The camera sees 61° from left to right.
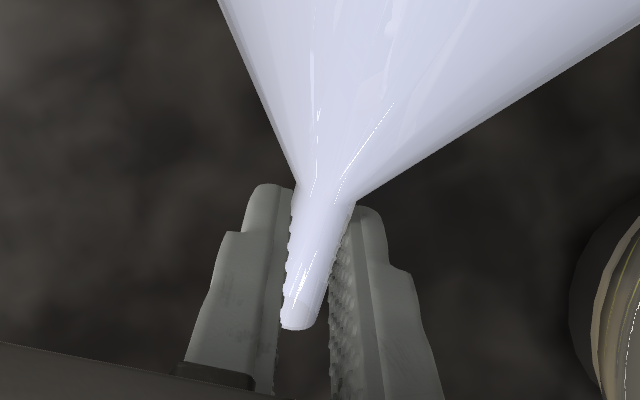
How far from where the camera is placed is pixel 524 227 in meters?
0.215

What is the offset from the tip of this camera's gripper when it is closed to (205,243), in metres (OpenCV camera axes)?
(-0.041, 0.009, 0.051)

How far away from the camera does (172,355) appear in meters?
0.206

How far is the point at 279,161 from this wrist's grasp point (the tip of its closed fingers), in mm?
57

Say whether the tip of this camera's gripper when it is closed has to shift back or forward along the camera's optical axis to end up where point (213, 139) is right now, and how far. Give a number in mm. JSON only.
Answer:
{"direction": "forward", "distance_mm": 48}

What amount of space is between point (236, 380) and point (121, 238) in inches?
5.46

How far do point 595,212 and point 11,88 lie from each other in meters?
0.227

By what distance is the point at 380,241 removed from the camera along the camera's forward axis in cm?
13.3

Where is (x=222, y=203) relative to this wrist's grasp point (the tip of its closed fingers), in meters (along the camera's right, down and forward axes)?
(-0.034, -0.006, 0.050)

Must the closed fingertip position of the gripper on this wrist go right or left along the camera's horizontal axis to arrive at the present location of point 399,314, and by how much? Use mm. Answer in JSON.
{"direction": "right", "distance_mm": 18}

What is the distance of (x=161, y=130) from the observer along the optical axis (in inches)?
7.82

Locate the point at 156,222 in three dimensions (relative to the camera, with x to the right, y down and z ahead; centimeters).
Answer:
(-6.1, 0.8, 20.1)

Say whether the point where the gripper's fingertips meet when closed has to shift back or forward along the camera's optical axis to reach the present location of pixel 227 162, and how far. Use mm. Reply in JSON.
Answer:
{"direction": "forward", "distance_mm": 49}

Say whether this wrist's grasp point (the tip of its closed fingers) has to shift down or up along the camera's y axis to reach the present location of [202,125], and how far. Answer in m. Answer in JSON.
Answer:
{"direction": "up", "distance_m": 0.035}

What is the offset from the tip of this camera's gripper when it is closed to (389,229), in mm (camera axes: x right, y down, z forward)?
(30, 4, 57)

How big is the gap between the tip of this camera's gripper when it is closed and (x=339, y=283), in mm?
27

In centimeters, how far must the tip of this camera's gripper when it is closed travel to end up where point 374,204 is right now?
6.1

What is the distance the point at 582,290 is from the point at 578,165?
0.049 m

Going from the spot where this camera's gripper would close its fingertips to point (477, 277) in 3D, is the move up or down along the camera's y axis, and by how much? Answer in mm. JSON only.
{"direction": "down", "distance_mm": 24}

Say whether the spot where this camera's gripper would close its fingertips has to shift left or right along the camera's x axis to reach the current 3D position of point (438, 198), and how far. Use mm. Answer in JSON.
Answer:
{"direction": "right", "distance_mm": 49}
